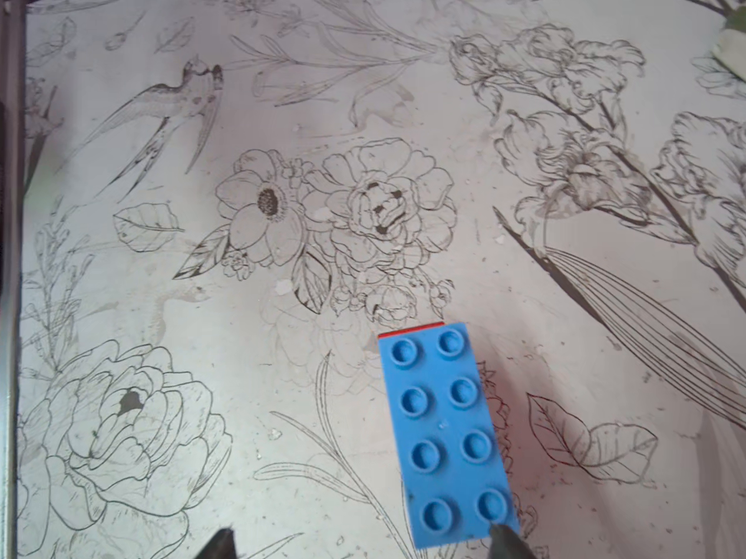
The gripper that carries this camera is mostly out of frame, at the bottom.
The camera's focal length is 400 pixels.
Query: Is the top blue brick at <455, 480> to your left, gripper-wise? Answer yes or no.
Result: No
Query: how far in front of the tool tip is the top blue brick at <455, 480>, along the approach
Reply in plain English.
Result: Moving straight along its axis, the tool tip reaches the level of the top blue brick at <455, 480> after 2.7cm.
